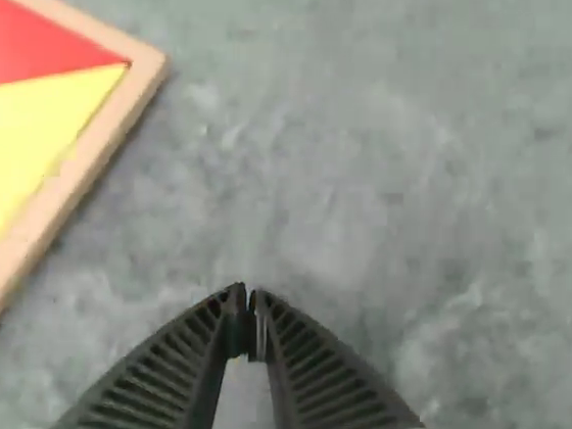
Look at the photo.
The point at (434,421) is how far from the camera?
(A) 1.3 inches (B) 6.1 inches (C) 2.8 inches
(B) 6.1 inches

Find the depth of the point at (249,282).
(A) 26.3 inches (B) 10.2 inches (C) 16.4 inches (D) 6.4 inches
(D) 6.4 inches

Work out how far the point at (542,198) is from the camera's viewpoint.
(A) 4.3 inches (B) 7.7 inches (C) 2.4 inches
(B) 7.7 inches

Could you figure out which of the point at (204,255) and the point at (570,68) is farther away?
(A) the point at (204,255) (B) the point at (570,68)
(B) the point at (570,68)

Quick one: the point at (479,81) nearer the lens than the point at (280,348)?
(A) Yes (B) No
(B) No

Straight-line distance, the point at (204,255) to the point at (434,421)?
(A) 3.7 inches (B) 6.7 inches
(A) 3.7 inches

